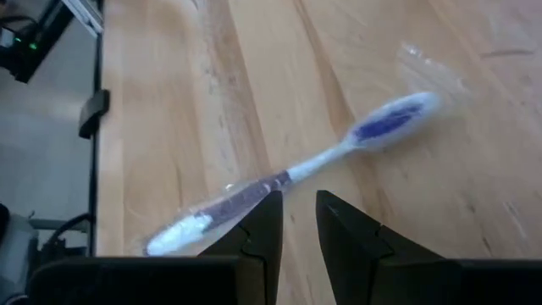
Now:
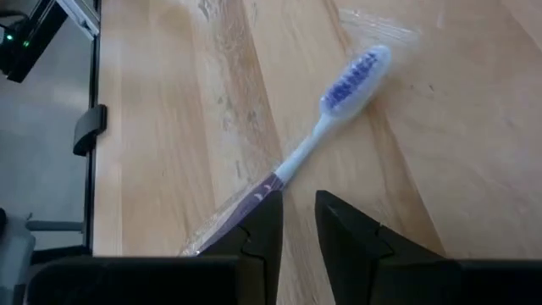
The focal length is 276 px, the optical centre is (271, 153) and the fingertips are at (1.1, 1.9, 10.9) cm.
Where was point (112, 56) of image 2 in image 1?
[114, 52]
